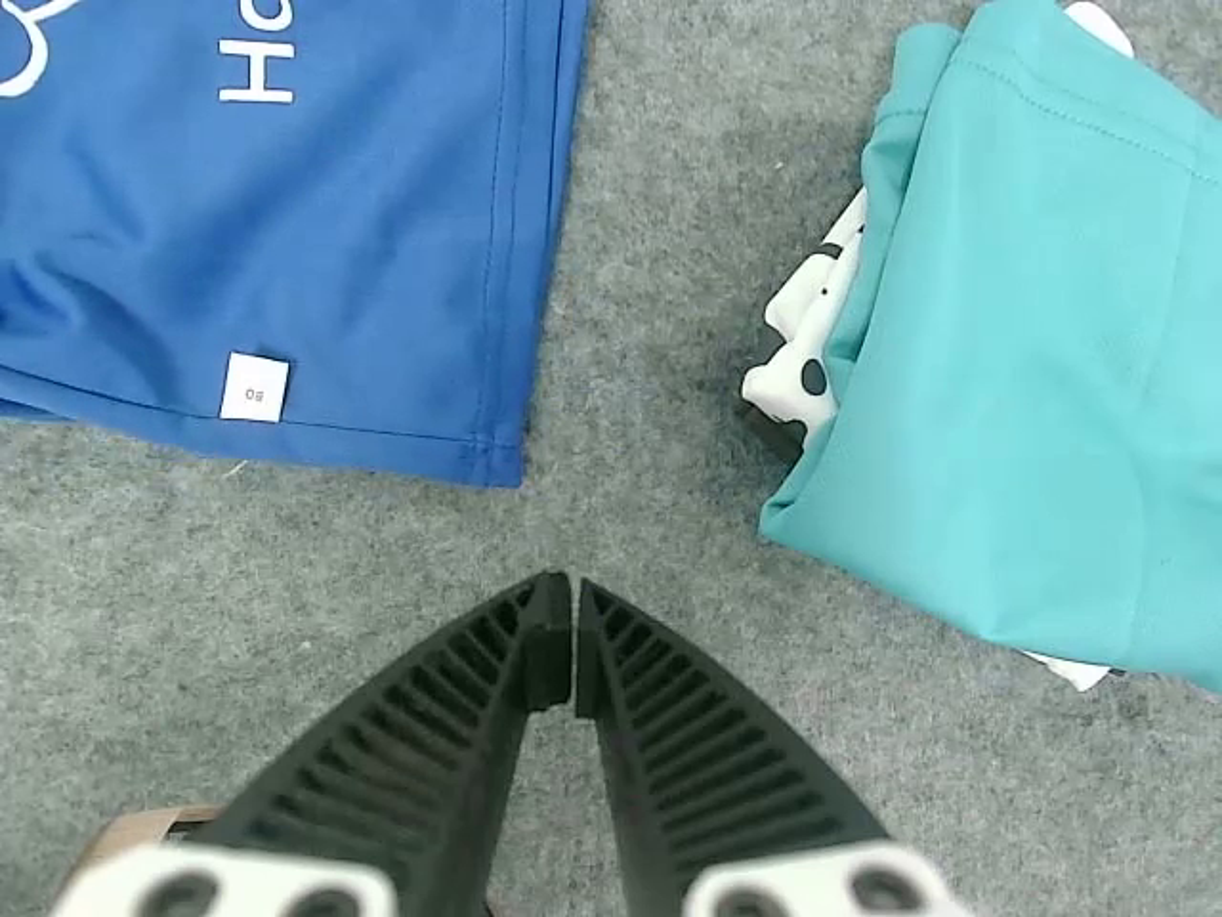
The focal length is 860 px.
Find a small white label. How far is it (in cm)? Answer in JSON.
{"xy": [254, 386], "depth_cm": 23.3}
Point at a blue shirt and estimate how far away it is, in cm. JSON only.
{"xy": [287, 211], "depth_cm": 23.3}
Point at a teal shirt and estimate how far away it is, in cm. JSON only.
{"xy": [1032, 346], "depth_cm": 23.3}
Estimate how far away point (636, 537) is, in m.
0.264
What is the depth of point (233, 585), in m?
0.238
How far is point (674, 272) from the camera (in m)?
0.269
